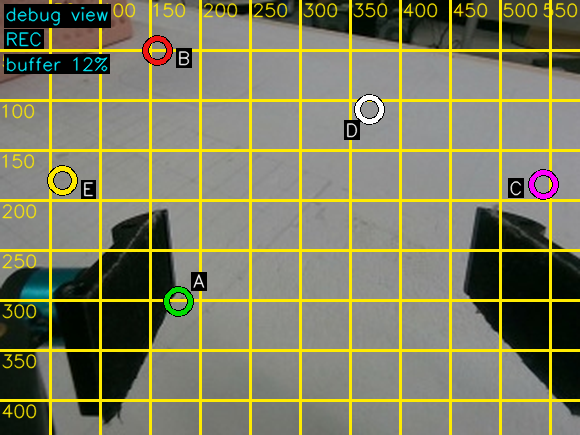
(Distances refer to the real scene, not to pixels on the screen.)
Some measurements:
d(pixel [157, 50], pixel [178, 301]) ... 371 mm
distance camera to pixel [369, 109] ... 331 mm
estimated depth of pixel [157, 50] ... 454 mm
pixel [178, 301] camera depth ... 187 mm
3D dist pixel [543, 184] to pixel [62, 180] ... 316 mm
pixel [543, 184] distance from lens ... 254 mm
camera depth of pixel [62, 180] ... 263 mm
